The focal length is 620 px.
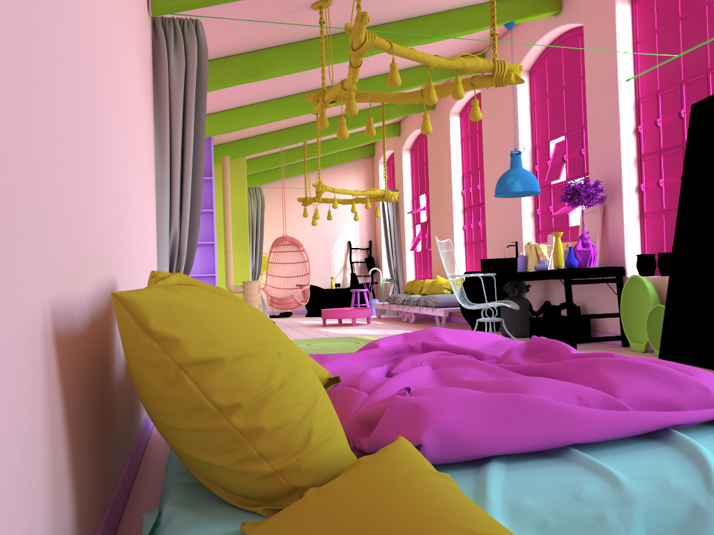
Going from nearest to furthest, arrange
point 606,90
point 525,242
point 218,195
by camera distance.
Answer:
point 606,90, point 525,242, point 218,195

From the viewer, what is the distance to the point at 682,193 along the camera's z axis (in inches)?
210

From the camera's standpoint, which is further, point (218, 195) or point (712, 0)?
point (218, 195)

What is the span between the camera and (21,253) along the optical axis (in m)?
1.07

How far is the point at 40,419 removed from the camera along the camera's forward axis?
45.4 inches

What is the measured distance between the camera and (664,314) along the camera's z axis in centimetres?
534

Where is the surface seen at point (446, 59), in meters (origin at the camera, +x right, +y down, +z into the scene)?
(0.69, -1.65, 4.74)

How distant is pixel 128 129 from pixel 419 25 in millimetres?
4837

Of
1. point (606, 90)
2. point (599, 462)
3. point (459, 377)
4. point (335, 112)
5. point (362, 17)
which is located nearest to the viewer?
point (599, 462)

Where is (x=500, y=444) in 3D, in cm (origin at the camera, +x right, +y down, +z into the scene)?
(40, 48, 173)

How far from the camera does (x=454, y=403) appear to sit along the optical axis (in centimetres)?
176

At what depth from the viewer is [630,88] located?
6.36 meters

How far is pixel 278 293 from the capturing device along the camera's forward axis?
14642mm

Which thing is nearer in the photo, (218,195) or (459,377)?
(459,377)

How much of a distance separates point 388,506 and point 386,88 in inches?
324

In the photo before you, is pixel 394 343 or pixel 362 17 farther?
pixel 362 17

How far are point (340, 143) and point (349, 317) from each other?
4.20 metres

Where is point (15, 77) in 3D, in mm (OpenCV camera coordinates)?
(-587, -339, 1063)

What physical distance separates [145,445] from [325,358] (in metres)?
0.96

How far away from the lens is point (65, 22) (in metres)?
1.50

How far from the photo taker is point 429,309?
31.2 feet

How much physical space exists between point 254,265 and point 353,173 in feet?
13.1

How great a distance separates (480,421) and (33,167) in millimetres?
1280
